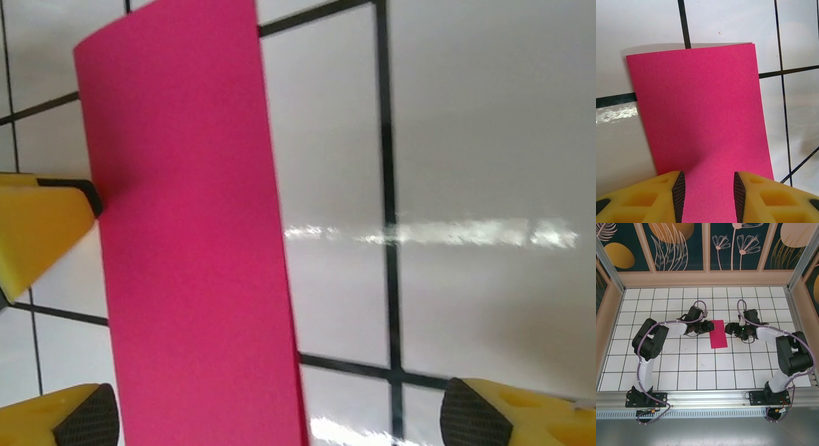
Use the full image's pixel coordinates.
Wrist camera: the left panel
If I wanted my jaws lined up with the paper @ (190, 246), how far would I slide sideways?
For the paper @ (190, 246): 31 millimeters left.
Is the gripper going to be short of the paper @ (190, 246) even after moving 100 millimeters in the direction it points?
no
